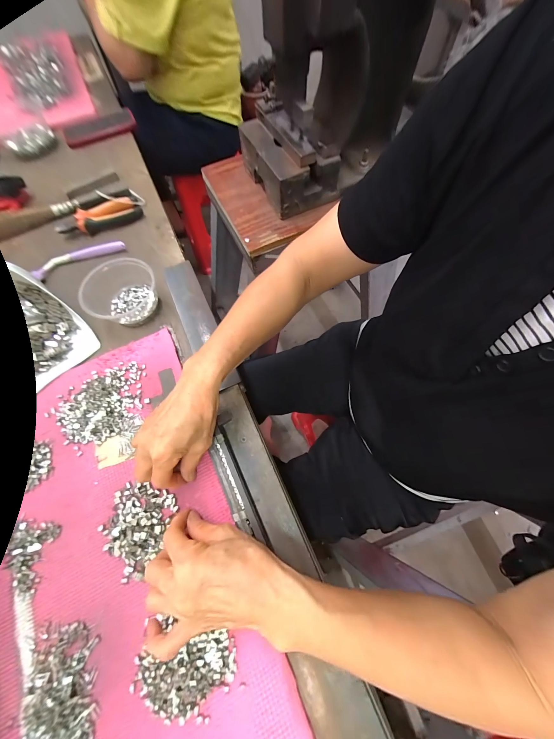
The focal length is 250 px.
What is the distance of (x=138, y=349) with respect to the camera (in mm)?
367

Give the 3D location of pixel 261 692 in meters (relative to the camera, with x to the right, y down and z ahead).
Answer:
(-0.014, 0.299, 0.230)

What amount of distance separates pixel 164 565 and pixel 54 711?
163 mm

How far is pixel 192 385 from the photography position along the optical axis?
25.7 cm

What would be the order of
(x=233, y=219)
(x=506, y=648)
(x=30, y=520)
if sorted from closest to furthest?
(x=506, y=648) → (x=30, y=520) → (x=233, y=219)

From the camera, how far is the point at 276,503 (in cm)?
29.9

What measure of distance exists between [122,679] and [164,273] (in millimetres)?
501

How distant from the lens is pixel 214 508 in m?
0.289

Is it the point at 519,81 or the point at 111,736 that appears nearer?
the point at 519,81

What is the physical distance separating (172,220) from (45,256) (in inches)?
33.83

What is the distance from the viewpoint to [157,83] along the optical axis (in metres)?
0.736

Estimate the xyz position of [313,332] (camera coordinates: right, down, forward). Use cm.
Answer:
(17.3, -17.5, 117.5)

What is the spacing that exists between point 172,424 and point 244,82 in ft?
5.225

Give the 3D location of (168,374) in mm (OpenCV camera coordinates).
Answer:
(-153, 7, 350)

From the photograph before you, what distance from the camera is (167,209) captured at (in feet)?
3.723

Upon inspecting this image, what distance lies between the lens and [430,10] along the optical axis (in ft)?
1.239

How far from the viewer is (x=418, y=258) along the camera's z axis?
23.5cm

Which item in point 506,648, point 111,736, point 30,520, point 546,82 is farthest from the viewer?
point 30,520

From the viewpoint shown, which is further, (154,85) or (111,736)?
(154,85)

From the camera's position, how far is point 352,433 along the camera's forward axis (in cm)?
48.2

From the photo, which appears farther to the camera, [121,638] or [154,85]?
[154,85]

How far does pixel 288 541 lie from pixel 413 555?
37.08 inches

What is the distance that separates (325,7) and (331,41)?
41 millimetres
